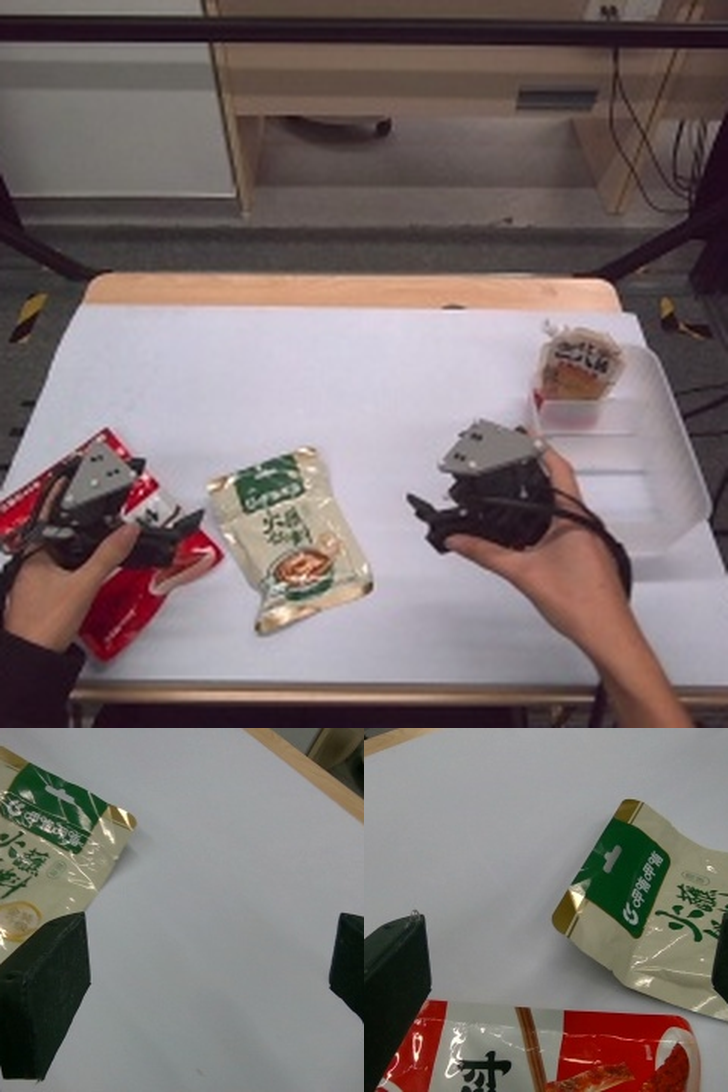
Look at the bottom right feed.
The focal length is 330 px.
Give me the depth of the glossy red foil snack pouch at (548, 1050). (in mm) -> about 142 millimeters
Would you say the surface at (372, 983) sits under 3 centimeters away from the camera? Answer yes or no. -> no
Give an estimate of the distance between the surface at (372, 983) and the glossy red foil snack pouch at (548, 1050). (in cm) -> about 9.6 centimeters
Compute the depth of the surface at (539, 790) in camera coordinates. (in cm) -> about 28.6 centimeters
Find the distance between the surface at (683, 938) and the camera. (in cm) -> about 18.2 centimeters
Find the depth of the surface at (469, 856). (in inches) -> about 9.4 inches
